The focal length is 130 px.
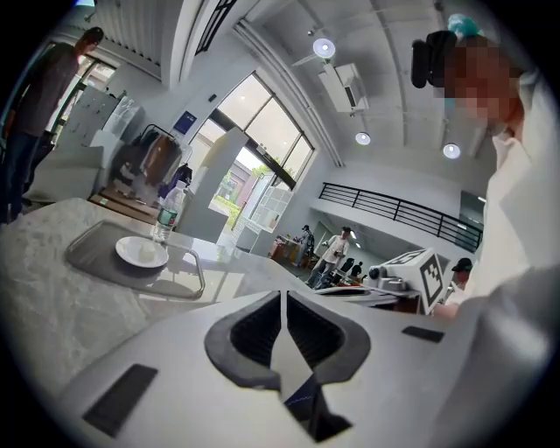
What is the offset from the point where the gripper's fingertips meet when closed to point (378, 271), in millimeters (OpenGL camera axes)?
(130, -15, -48)

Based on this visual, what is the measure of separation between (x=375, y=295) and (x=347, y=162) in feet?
21.058

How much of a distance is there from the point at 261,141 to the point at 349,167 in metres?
3.841

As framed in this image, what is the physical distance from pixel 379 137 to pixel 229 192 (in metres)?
5.940

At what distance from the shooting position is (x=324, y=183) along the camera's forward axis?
5532 mm

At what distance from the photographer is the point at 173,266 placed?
31.3 centimetres

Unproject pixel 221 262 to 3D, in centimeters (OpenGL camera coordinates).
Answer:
(-25.5, -16.6, -51.8)

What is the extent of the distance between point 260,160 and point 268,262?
3560 millimetres

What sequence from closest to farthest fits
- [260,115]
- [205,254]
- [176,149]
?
[205,254], [176,149], [260,115]

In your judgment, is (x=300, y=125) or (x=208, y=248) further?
(x=300, y=125)

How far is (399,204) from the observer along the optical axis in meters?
3.438

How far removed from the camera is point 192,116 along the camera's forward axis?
1.944 meters

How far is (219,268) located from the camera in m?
0.468

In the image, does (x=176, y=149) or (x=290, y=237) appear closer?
(x=176, y=149)

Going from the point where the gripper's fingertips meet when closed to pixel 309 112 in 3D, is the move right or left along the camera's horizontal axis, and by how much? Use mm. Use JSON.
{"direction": "right", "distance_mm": 883}

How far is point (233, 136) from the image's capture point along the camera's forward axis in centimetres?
154.7

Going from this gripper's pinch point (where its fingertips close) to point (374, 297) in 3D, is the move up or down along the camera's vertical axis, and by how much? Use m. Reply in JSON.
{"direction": "down", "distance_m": 0.032}

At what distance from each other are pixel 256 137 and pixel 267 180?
4.346 feet

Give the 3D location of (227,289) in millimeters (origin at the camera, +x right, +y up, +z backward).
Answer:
(-173, -206, -373)

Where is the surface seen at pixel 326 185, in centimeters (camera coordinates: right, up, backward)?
(195.7, 165.6, -544.9)

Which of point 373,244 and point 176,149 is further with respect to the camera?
point 373,244

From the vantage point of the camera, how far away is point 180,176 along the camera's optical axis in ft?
6.790

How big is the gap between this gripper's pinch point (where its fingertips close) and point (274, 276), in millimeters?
612

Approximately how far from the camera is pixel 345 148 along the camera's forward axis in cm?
540.4

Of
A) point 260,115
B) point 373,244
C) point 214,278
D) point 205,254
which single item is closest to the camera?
point 214,278

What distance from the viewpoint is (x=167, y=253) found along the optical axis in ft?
1.134

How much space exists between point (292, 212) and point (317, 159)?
2.354 meters
